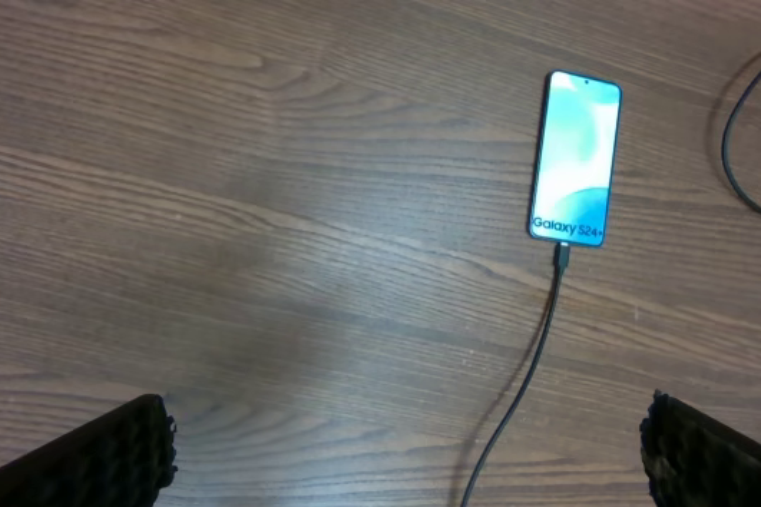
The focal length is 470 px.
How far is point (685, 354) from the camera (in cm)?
46.0
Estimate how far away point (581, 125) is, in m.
0.432
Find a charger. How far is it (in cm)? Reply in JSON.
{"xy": [545, 337], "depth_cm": 42.7}
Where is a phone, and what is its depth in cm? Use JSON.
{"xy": [576, 159], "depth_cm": 43.0}
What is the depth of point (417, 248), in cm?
40.9
